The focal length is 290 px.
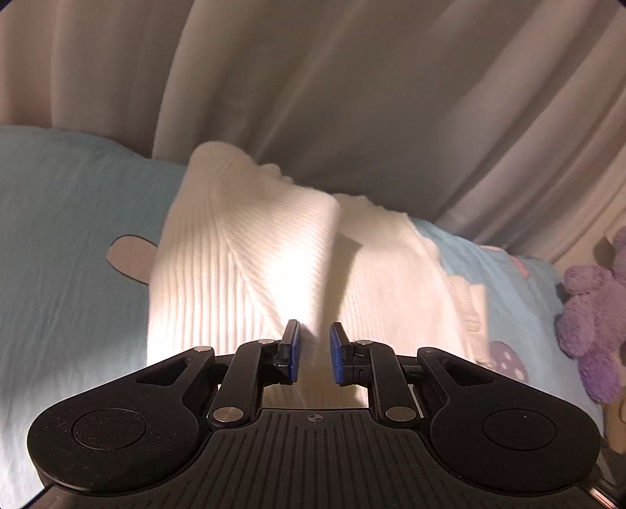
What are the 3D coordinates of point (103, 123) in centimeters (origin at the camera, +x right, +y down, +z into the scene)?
(-28.0, -18.0, 28.6)

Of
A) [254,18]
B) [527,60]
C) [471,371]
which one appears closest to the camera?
[471,371]

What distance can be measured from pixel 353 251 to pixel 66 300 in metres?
0.242

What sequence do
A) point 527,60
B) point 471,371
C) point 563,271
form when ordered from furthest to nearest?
point 563,271
point 527,60
point 471,371

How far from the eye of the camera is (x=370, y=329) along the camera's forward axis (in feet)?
0.736

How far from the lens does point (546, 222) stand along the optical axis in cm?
55.0

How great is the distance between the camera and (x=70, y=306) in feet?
0.481

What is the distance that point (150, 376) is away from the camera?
2.84 inches

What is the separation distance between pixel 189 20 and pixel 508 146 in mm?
497

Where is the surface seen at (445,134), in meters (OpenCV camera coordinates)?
(0.198, -0.186, 0.380)

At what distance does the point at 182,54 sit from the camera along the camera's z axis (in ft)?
0.758

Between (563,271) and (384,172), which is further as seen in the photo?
(563,271)

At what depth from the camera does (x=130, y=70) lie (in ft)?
0.808

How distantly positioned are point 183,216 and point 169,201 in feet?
0.273

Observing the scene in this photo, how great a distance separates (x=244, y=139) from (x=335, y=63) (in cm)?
15.7

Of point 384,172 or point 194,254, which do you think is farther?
point 384,172

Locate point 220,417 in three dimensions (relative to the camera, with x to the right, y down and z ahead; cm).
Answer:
(-2.2, 3.7, 5.9)

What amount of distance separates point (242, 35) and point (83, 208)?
0.240 metres

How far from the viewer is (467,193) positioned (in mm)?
477

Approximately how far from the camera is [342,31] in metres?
0.255

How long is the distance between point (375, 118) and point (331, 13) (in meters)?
0.157

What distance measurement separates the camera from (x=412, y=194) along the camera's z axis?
1.556 ft

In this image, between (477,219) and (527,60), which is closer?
(527,60)
